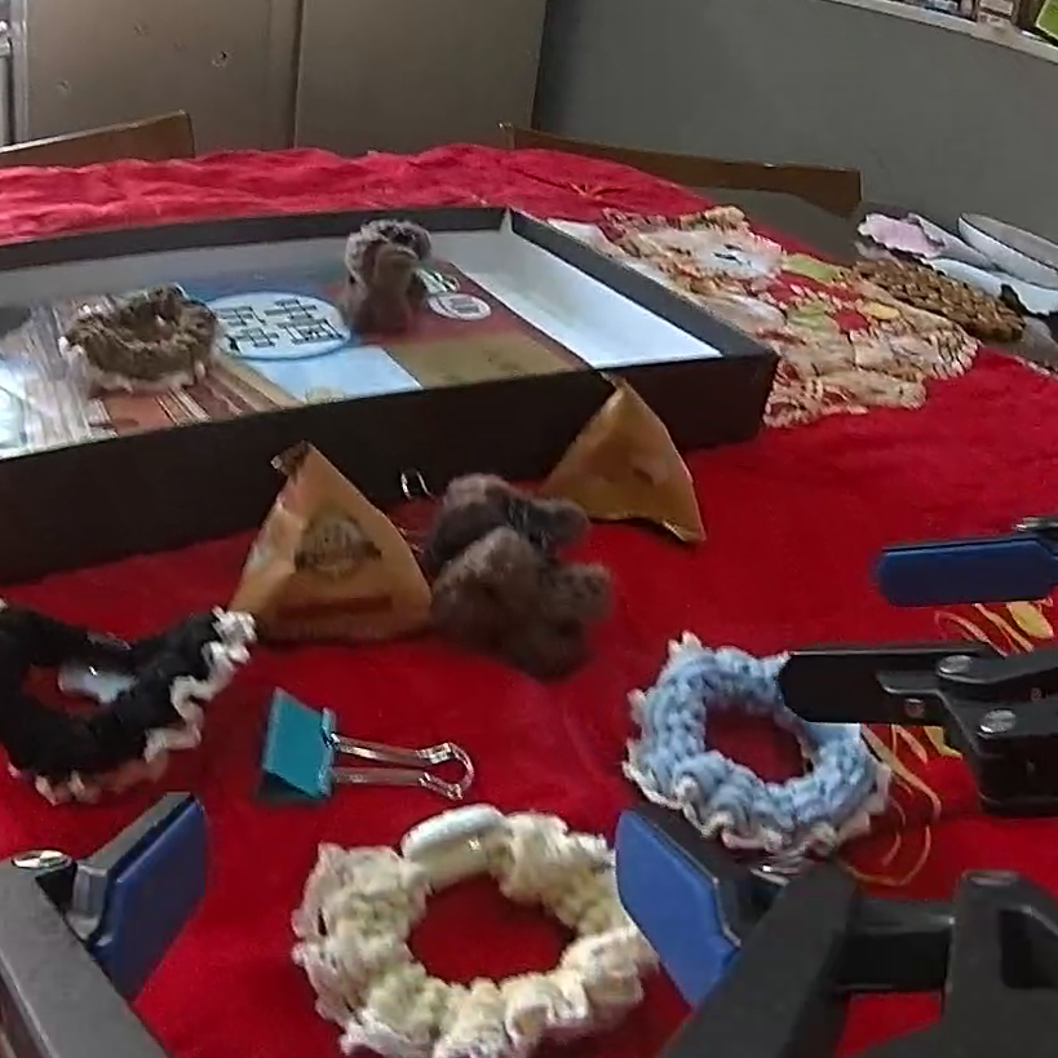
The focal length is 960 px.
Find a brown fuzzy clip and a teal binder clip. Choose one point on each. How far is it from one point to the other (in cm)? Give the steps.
Brown fuzzy clip: at (512, 570), depth ≈ 24.0 cm
Teal binder clip: at (305, 751), depth ≈ 21.8 cm
Difference in the image plane ≈ 6.5 cm
Depth difference = 24.0 − 21.8 = 2.2 cm
Total distance = √(difference in the image plane² + depth difference²) = √(6.5² + 2.2²) = 6.9 cm
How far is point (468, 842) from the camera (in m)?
0.187
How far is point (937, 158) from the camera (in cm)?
100.3
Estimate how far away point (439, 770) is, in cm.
22.2
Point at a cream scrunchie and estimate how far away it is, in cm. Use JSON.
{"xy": [473, 951], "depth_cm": 18.0}
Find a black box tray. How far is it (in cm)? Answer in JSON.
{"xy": [132, 490], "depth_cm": 26.7}
